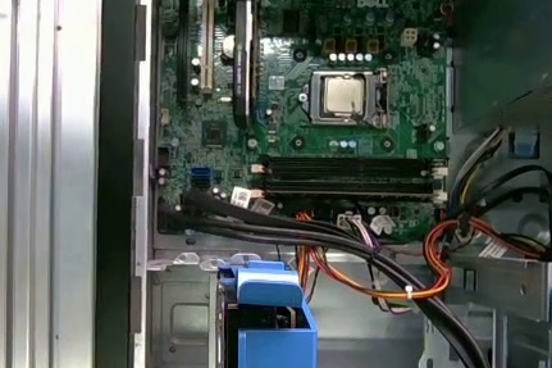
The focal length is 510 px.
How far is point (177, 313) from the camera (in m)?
0.444
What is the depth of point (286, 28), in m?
0.429
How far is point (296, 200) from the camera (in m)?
0.416
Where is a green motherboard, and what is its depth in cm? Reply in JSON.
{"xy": [349, 72], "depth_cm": 42.3}
